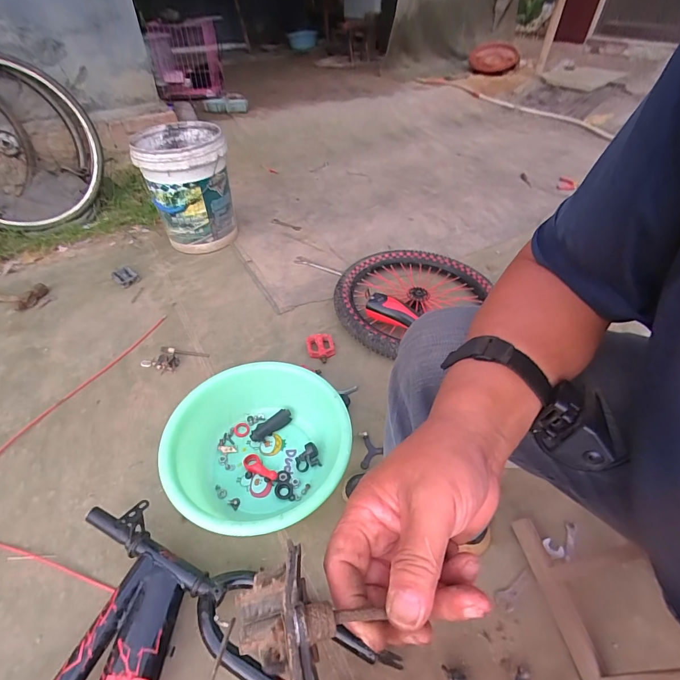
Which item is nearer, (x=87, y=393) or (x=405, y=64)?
(x=87, y=393)

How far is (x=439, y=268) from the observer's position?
3.910ft

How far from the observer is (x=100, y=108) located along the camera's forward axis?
1.643m

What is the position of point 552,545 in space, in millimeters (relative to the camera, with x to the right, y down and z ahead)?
(376, 367, 665)

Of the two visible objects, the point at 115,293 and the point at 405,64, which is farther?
the point at 405,64

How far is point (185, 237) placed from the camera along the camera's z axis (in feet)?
4.396

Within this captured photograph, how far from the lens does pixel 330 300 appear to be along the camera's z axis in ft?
3.806

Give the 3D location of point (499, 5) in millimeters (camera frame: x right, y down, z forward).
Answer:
(885, -1863, 2140)

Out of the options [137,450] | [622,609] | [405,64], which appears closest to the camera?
[622,609]

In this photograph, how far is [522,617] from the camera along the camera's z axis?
59.8cm

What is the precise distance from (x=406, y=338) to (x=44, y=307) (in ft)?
4.107

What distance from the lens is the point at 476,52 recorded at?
7.140 ft

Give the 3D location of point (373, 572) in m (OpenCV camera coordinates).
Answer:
(0.020, 0.140, 0.219)

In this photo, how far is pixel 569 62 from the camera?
207.0cm

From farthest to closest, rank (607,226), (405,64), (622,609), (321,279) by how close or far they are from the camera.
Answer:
1. (405,64)
2. (321,279)
3. (622,609)
4. (607,226)

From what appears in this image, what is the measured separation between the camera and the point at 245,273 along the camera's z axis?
50.54 inches

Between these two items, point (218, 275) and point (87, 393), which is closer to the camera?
point (87, 393)

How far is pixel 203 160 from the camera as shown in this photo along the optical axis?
114.8 centimetres

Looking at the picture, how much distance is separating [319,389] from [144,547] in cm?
41.5

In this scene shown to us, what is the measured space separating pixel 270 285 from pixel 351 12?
1.717m

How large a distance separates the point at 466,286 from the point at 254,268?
713 mm

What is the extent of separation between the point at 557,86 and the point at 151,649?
2.785m

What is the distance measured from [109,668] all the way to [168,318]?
84.9cm
